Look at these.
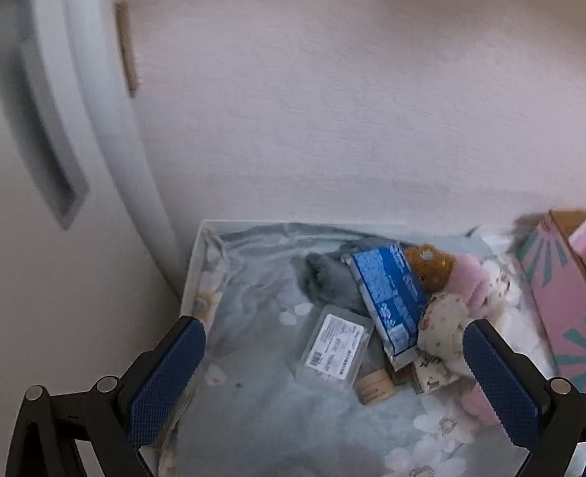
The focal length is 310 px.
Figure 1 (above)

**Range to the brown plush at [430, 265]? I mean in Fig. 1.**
Roughly 35.9 cm.

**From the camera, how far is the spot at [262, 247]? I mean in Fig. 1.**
Maybe 38.9 cm.

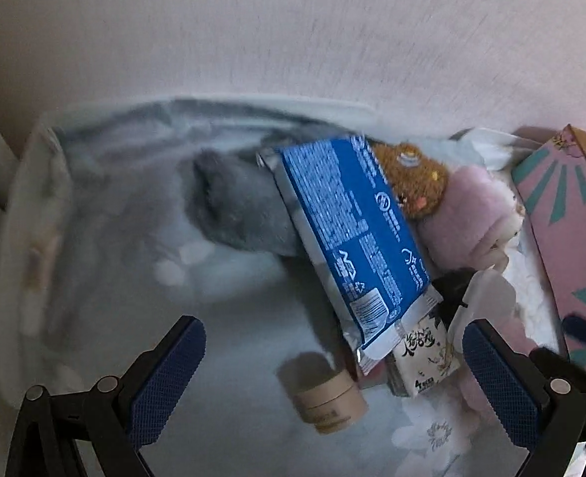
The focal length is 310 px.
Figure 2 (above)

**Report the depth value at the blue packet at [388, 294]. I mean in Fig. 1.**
About 32.5 cm from the camera.

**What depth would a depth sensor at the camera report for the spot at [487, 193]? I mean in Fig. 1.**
34.1 cm.

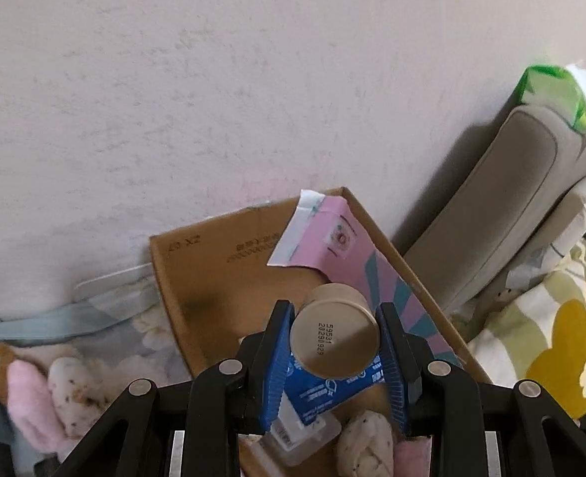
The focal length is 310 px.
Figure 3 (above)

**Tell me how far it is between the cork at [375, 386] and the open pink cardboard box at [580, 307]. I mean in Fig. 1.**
I'd say 29.2 cm.

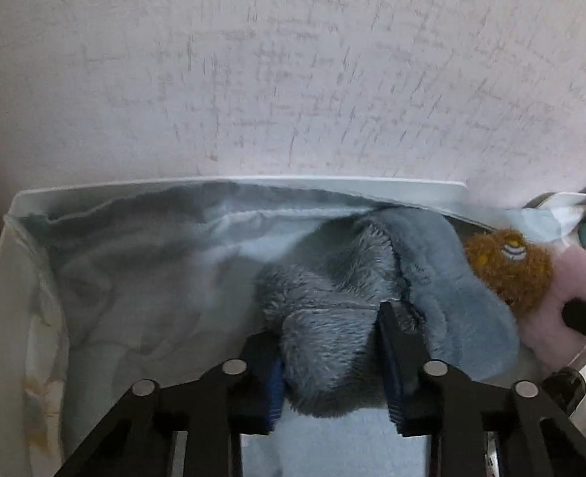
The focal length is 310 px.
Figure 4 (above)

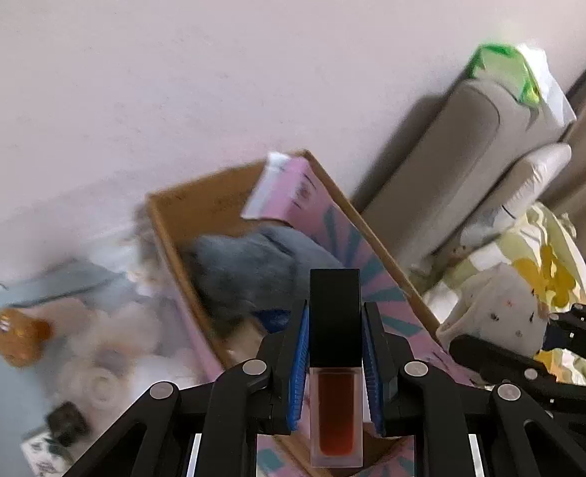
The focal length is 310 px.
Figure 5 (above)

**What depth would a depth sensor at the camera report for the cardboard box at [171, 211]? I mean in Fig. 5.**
The depth is 28.8 cm.

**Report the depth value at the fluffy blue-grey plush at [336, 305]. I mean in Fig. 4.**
Maybe 10.8 cm.

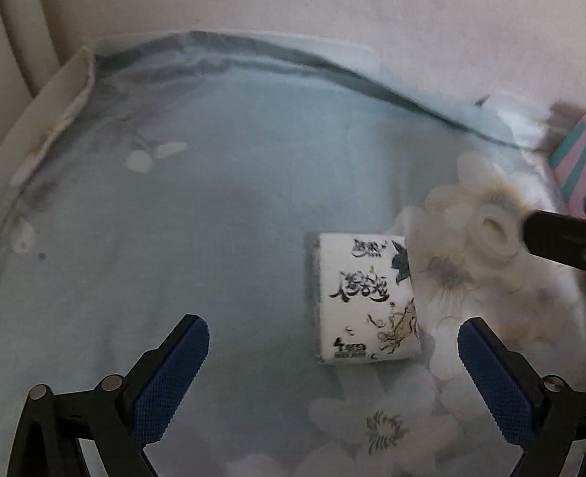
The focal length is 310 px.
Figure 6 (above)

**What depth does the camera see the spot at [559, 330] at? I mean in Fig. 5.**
14.8 cm or so.

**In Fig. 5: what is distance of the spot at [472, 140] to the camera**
I'd say 42.5 cm.

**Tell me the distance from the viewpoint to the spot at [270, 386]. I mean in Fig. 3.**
Roughly 8.1 cm from the viewpoint.

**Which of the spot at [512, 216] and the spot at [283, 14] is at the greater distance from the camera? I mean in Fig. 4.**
Looks like the spot at [512, 216].

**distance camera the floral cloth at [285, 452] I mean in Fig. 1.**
Its depth is about 24.6 cm.

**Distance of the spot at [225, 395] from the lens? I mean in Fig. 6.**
That's 11.5 cm.

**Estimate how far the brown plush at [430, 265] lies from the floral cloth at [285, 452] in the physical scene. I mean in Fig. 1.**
Looks like 27.7 cm.

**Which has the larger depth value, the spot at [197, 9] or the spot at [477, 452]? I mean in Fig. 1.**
The spot at [477, 452] sits farther back.

